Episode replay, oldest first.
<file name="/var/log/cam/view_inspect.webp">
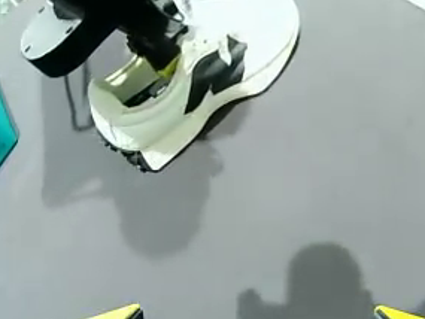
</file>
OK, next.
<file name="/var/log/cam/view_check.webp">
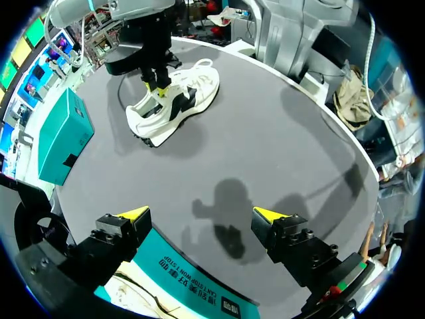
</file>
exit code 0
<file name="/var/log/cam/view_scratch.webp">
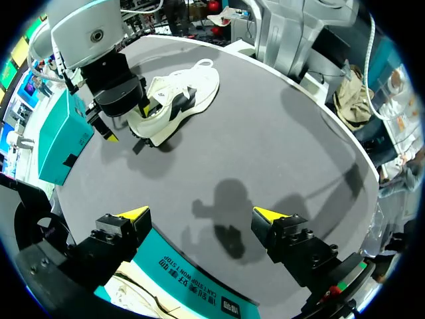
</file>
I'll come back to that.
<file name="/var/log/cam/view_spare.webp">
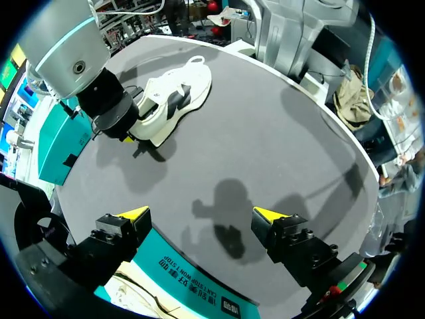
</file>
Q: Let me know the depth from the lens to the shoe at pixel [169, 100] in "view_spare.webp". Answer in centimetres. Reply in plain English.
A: I'd say 29.9 centimetres.
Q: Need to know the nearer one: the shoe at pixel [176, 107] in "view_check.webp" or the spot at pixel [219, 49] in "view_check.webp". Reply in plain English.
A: It looks like the shoe at pixel [176, 107] in "view_check.webp" is nearer.
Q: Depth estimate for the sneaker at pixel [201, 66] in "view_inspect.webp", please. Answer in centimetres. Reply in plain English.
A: The depth is 31.7 centimetres.
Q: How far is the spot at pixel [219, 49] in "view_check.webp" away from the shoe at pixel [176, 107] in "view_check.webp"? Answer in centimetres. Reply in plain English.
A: Roughly 42.3 centimetres in a straight line.
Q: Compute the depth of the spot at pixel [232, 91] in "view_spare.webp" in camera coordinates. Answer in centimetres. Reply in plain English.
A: It's roughly 39.0 centimetres from the lens.
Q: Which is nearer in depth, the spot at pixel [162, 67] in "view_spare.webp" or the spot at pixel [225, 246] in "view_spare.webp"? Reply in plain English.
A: The spot at pixel [225, 246] in "view_spare.webp" is closer to the camera.
